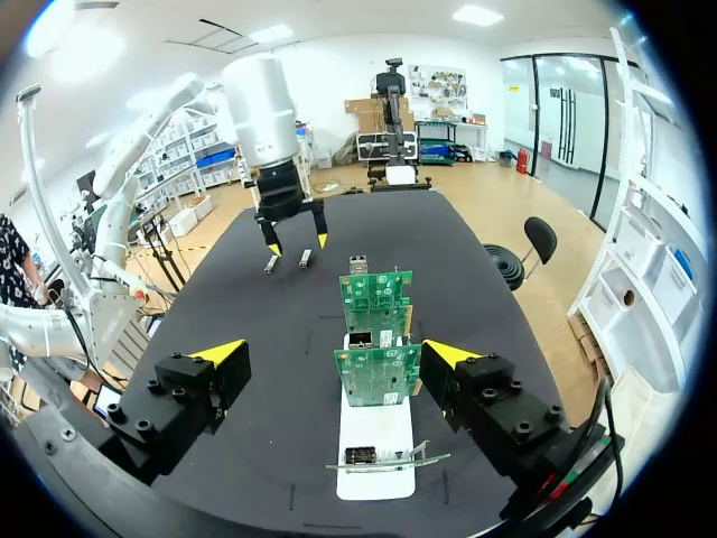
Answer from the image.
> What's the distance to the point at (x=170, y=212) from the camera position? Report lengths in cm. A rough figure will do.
~340 cm
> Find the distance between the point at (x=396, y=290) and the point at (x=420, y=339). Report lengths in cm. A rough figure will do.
~13 cm
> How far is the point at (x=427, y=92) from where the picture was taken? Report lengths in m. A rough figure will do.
~3.00 m
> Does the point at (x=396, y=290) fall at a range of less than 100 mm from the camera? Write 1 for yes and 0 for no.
0
